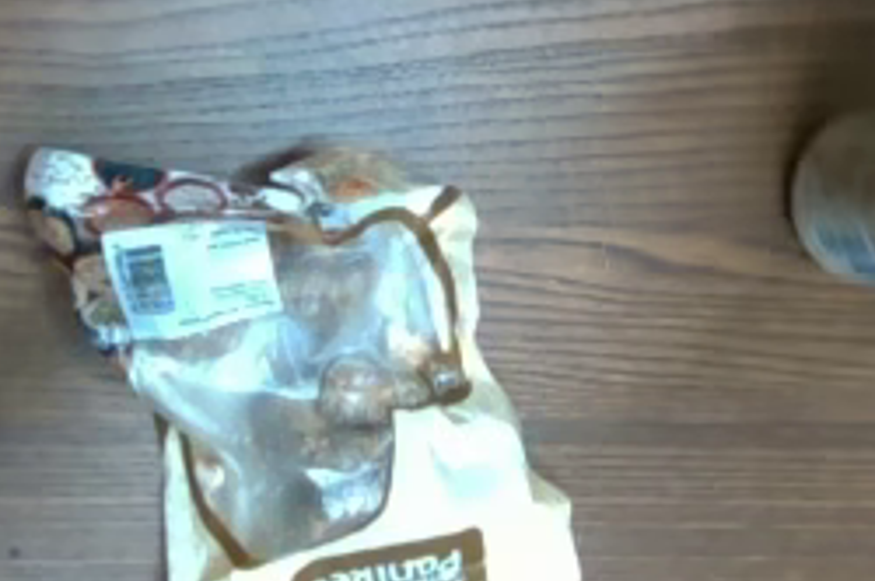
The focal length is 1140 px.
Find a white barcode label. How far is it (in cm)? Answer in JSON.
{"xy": [194, 271], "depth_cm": 34.7}
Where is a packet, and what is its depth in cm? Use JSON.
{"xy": [274, 288], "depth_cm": 35.4}
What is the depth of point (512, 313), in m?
0.419
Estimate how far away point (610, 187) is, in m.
0.424
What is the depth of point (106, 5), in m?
0.375
